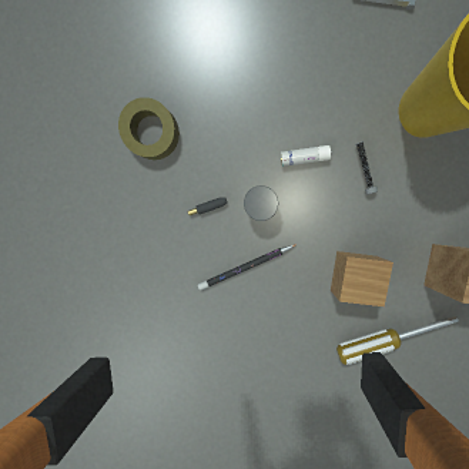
sideways alignment to the block at 361,278 - 4.2 in to the right.
gripper move to the roll of tape at 133,123 (L/R, U/D, F/B) - 4.6 in to the left, 5.5 in up and 9.2 in forward.
offset from gripper axis to the cylinder at 261,203 - 0.4 in to the right and 2.5 in up.
the plug at 208,205 left or right of hand - Left.
offset from gripper axis to the battery at 305,156 - 2.1 in to the right and 4.3 in up.
camera depth of the screwdriver at 382,341 - 13.8 in.
wrist-cam vertical offset from the gripper's centerline to the bolt at 367,170 - 3.8 in up.
